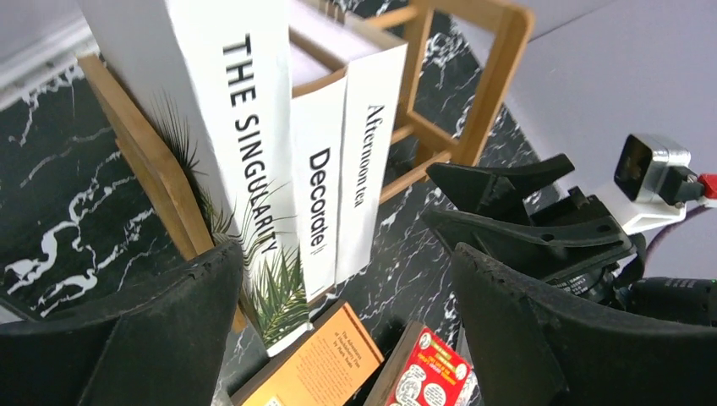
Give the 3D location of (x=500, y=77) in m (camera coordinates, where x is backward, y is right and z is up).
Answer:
(-0.382, 0.157, 0.136)

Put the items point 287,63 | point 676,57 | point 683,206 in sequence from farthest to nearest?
point 676,57
point 683,206
point 287,63

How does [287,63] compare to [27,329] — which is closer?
[27,329]

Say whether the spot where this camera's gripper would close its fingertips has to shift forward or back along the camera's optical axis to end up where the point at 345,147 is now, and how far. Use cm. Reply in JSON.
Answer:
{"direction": "forward", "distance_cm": 6.9}

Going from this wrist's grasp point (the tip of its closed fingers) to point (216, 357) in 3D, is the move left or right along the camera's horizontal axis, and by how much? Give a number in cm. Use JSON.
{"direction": "left", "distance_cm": 4.2}

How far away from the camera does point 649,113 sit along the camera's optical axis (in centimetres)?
59.1

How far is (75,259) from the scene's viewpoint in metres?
0.352

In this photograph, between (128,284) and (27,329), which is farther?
(128,284)

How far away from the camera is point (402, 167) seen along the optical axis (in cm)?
56.2

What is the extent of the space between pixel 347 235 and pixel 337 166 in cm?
8.2

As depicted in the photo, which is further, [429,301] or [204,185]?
[429,301]

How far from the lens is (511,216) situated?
0.323 meters

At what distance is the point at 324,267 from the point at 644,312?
0.244 metres

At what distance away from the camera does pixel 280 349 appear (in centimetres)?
29.4

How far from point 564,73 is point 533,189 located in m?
0.428

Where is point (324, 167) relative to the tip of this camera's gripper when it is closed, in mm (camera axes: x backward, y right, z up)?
(-65, -14, 40)

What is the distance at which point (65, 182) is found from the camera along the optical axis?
351mm

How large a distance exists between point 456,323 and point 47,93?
0.609 m

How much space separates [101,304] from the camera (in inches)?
3.31

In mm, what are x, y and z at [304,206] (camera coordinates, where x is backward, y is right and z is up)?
(-223, -29, 0)

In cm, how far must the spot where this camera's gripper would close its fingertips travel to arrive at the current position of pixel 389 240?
39.8

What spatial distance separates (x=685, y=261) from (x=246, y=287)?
0.933 m

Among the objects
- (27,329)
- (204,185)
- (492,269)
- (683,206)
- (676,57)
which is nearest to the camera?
(27,329)

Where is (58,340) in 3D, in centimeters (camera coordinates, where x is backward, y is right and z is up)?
(-5.6, -4.5, -2.1)

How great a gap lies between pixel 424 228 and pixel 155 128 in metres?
0.443

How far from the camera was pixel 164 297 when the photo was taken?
0.291ft

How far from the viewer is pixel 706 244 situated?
2.302 ft
